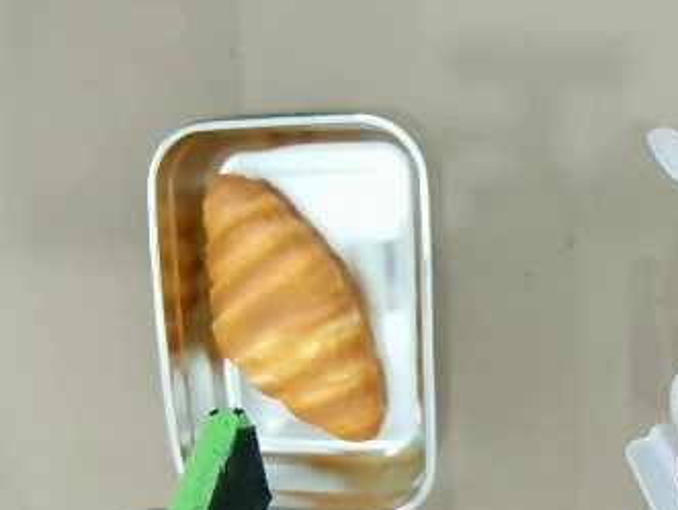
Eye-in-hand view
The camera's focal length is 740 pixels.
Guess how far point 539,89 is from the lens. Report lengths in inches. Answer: ~13.4 inches
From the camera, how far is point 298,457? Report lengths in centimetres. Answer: ~39.8 centimetres
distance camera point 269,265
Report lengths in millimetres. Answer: ~344 millimetres
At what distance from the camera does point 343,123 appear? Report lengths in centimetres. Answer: ~31.6 centimetres
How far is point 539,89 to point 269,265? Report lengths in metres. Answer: ~0.152 metres
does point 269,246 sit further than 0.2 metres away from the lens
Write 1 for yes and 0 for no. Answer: 1
